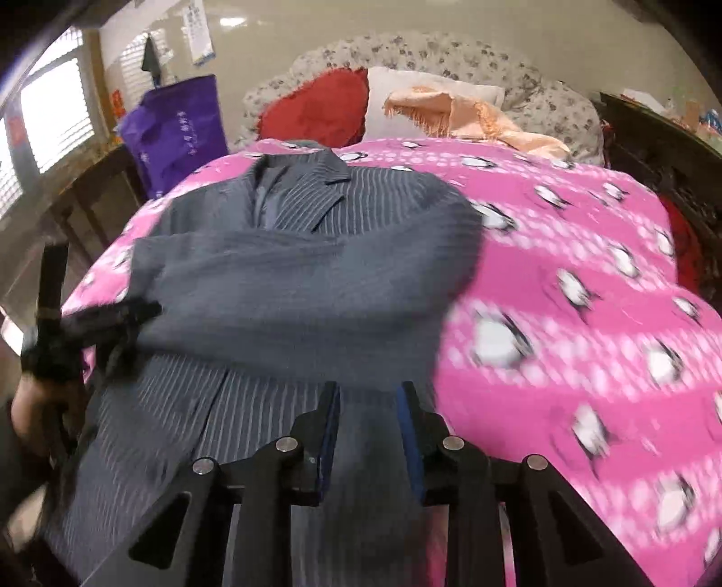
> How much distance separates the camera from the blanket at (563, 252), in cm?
Maybe 22.8 centimetres.
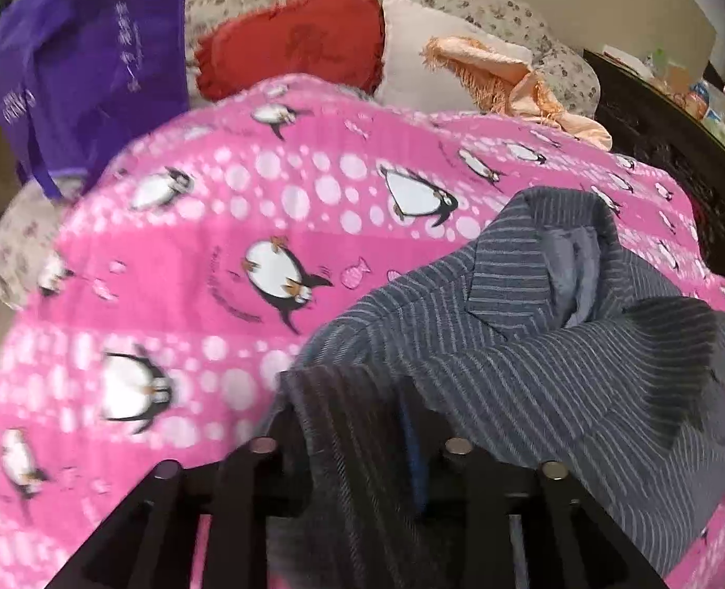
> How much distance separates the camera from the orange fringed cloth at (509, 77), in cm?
Maybe 50.2 centimetres.
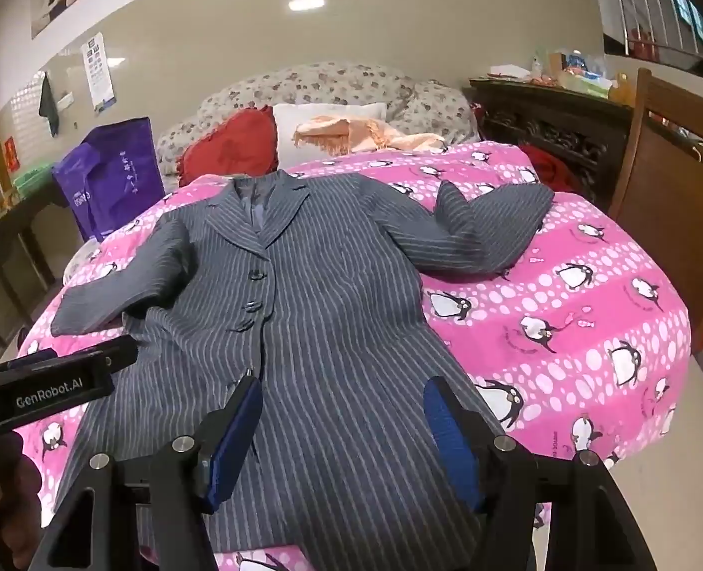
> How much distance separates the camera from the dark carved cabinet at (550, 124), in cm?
Maybe 78.0 centimetres.
